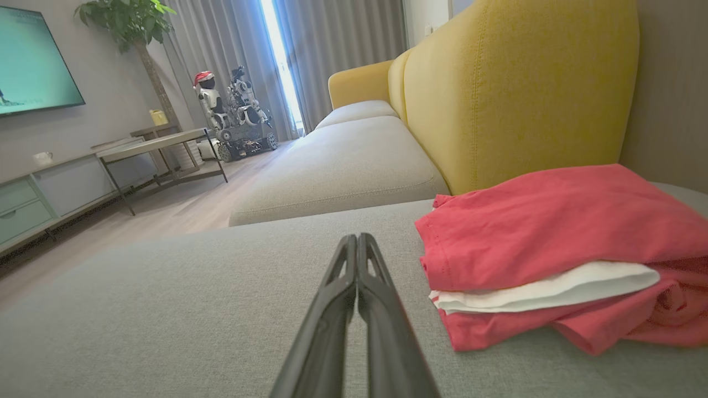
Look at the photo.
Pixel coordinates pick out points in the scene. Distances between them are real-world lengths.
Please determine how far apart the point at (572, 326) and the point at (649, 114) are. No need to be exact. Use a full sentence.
The point at (572, 326) and the point at (649, 114) sit about 53 centimetres from each other.
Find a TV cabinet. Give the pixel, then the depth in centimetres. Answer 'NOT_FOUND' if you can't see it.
(50, 188), 174 centimetres
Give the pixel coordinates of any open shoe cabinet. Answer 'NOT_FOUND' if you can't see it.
NOT_FOUND
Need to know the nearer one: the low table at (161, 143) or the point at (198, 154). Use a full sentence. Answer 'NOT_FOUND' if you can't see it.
Looking at the low table at (161, 143) and the point at (198, 154), the camera sits closer to the low table at (161, 143).
